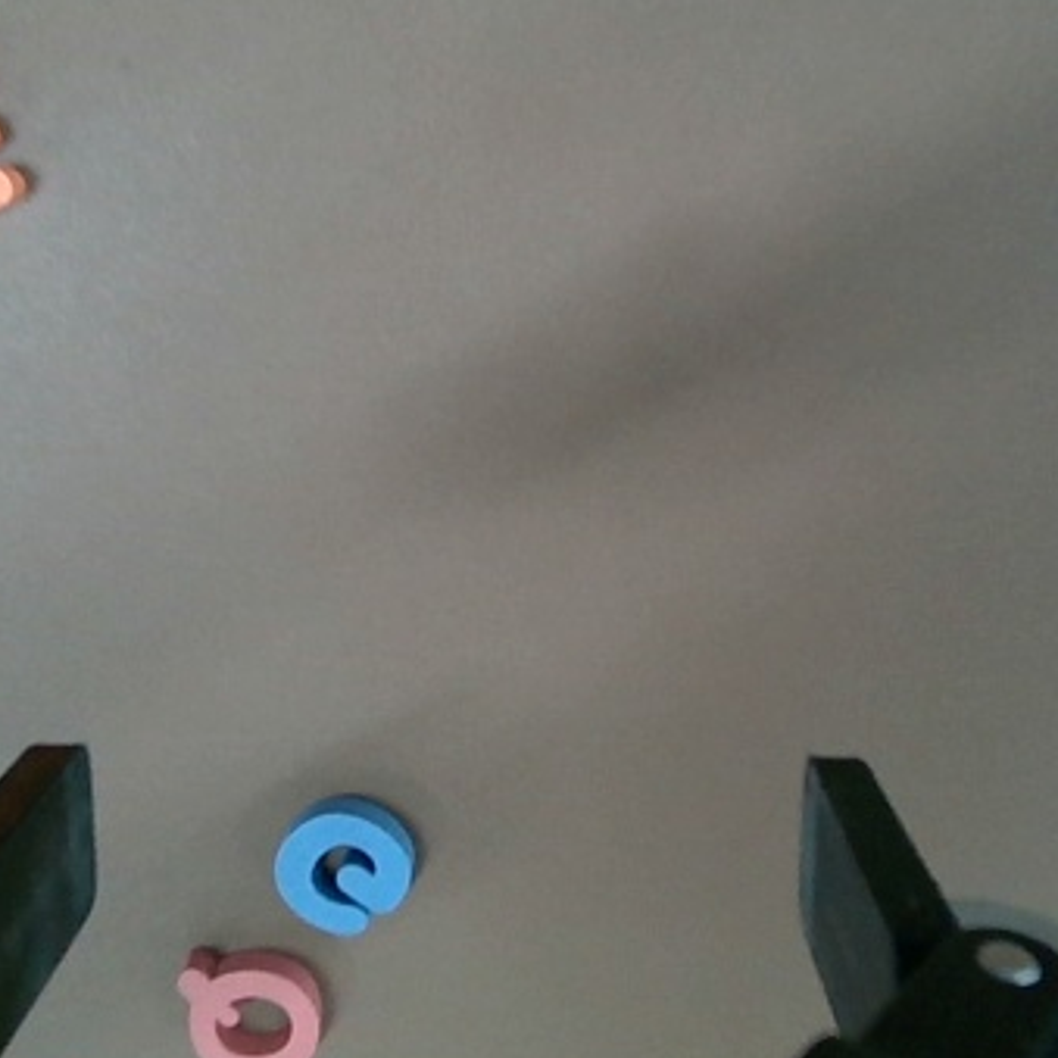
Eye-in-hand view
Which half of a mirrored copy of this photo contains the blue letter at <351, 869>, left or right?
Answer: right
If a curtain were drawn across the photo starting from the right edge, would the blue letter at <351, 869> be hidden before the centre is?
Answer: no
